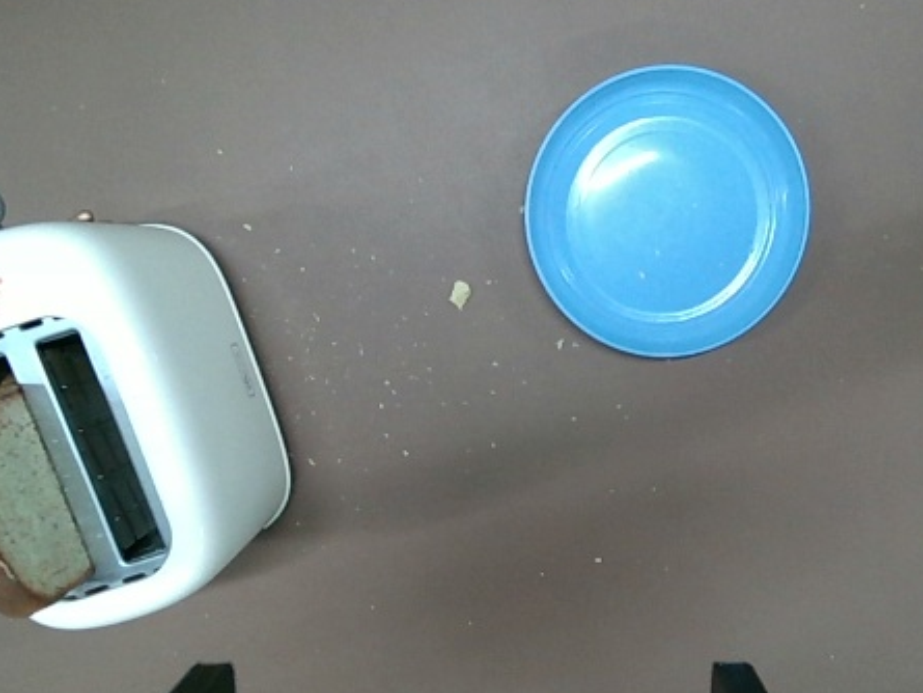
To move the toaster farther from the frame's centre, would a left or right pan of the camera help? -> right
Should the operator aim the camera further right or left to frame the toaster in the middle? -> left
